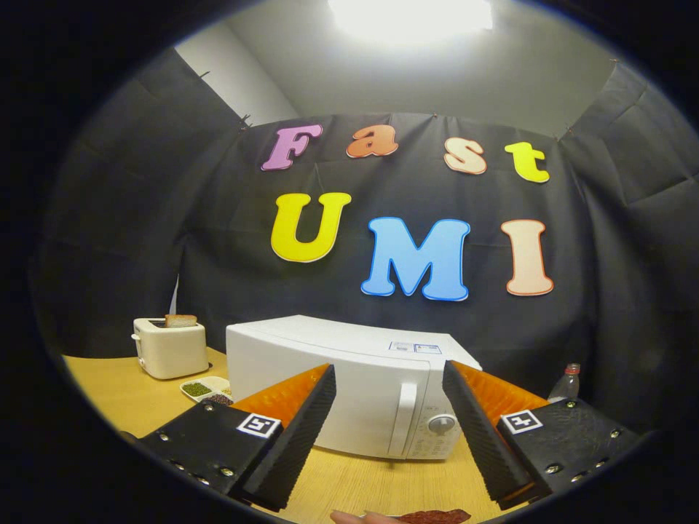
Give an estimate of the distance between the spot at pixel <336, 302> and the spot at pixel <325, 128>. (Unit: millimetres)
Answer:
Around 937 mm.
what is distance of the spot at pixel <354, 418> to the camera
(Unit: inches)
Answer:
About 10.7 in from the camera.
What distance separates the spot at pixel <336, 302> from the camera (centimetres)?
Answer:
About 76.4 cm.
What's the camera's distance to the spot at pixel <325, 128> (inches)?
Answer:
About 39.5 in.
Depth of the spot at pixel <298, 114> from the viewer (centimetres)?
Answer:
198.3 cm, roughly.
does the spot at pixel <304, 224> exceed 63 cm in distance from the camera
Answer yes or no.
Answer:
yes
